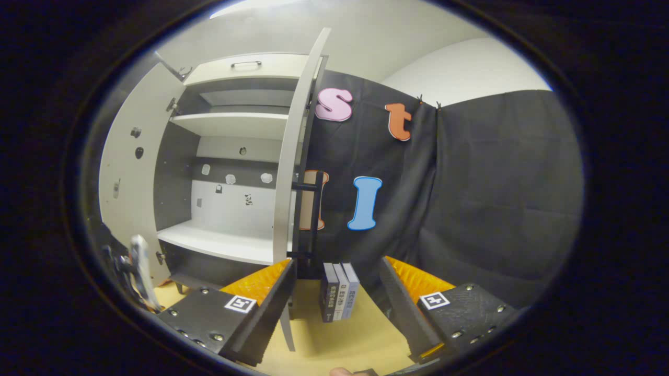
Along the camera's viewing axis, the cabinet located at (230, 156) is 57.2 cm out.
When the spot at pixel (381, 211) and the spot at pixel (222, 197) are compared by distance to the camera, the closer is the spot at pixel (222, 197).
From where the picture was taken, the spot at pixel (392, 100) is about 85.2 cm away.
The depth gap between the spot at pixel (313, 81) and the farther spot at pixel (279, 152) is 21.6 cm.
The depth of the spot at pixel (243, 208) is 60.8 cm.
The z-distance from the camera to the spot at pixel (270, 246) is 54.0 cm.
